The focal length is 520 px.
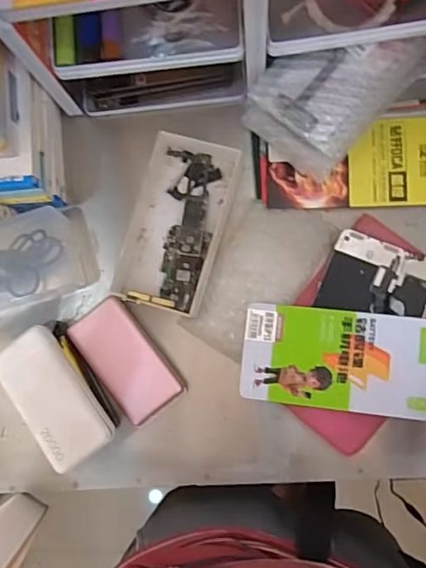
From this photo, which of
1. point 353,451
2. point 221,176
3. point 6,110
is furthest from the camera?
point 221,176

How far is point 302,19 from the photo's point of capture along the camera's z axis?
477 mm

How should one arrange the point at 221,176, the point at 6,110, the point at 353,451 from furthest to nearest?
the point at 221,176 → the point at 353,451 → the point at 6,110

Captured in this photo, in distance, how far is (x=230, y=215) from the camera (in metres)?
0.55

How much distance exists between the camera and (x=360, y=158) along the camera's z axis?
54.6 centimetres

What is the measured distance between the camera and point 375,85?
1.576 ft

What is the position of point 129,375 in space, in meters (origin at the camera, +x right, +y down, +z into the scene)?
(-0.088, 0.095, 0.532)

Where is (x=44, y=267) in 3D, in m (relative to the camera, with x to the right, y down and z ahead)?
(-0.189, -0.018, 0.572)

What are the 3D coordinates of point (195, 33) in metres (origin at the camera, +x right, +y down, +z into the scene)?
(-0.017, -0.228, 0.477)

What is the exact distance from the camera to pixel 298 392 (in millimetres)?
496

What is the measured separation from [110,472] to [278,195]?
346 millimetres

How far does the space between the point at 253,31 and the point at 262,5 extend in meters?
0.04

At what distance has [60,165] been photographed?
56.0cm

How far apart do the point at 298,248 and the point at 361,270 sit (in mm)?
68

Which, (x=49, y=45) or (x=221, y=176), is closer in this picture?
(x=49, y=45)

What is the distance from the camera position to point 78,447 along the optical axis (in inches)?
19.25

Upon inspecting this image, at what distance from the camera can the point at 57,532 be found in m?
1.41

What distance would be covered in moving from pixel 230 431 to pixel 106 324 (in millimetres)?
173

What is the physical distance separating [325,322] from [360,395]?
0.07 m

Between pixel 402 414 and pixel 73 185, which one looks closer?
pixel 402 414

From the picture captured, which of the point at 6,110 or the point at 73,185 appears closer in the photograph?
the point at 6,110

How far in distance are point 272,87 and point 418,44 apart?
0.14 metres

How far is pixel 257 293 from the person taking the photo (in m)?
0.54
